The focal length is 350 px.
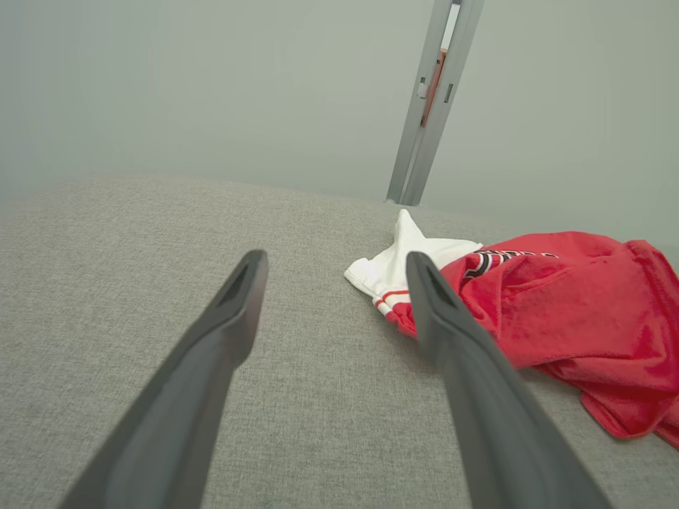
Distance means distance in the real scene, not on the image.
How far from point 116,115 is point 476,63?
724 mm

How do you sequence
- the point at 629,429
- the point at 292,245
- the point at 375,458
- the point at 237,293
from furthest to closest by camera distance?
1. the point at 292,245
2. the point at 629,429
3. the point at 375,458
4. the point at 237,293

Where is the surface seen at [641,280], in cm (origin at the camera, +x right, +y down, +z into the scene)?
(21.3, 1.8, 24.4)

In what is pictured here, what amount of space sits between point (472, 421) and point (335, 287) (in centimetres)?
22.2

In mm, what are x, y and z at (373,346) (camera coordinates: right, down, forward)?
(24, 64, 244)

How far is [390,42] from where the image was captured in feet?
2.03

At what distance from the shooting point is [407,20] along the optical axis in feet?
1.97

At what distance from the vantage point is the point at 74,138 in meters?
0.70

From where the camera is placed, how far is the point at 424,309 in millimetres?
87

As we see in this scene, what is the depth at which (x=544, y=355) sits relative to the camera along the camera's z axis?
223 mm

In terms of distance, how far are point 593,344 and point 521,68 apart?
1.997 ft

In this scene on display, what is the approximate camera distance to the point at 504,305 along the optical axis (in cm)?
23.3

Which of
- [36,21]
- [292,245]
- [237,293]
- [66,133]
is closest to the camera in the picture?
[237,293]

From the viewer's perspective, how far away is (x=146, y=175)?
0.43 metres

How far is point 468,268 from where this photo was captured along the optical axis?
0.784 feet

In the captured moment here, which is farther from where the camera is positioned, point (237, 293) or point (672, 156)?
point (672, 156)

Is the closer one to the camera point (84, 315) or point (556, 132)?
point (84, 315)

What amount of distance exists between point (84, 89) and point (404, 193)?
701mm

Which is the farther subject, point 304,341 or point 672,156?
point 672,156

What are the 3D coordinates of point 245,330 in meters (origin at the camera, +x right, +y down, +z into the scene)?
(-0.022, 0.018, 0.080)

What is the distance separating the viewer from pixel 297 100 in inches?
26.35

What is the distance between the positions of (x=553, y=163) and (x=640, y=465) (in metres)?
0.68

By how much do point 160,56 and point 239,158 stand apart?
237 millimetres
